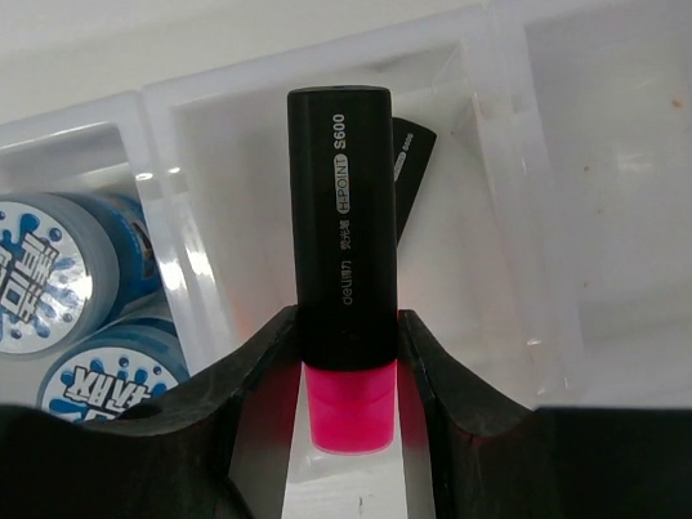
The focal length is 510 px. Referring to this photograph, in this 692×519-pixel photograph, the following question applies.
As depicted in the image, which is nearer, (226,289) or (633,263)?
(226,289)

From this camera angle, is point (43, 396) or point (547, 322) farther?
point (43, 396)

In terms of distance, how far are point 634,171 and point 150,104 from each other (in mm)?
221

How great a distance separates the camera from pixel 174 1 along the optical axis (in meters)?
0.245

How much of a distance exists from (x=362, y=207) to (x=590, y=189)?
167 mm

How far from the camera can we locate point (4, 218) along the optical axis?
18.9 centimetres

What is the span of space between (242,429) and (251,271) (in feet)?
0.496

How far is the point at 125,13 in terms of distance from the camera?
0.247m

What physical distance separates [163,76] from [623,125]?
22.7 centimetres

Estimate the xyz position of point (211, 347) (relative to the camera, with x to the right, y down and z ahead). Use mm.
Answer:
(-48, 32, 185)

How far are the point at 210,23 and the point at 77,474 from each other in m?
0.244

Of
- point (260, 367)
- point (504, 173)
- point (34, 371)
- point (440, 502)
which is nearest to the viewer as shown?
point (440, 502)

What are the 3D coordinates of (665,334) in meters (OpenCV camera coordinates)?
(0.164, 0.038, 0.251)

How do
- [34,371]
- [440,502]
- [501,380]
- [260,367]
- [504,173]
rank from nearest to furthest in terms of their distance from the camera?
[440,502] < [260,367] < [504,173] < [34,371] < [501,380]

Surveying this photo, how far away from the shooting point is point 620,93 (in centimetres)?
23.8

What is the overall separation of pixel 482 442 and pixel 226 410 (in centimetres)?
4.6

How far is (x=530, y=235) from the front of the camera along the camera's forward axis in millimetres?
171

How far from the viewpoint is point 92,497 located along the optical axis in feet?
0.157

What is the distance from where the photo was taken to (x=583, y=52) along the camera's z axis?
23.6 centimetres

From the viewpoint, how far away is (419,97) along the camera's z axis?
0.243m

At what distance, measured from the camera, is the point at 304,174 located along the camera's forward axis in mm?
127

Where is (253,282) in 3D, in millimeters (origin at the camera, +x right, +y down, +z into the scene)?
(-42, 10, 230)

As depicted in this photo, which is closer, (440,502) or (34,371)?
(440,502)
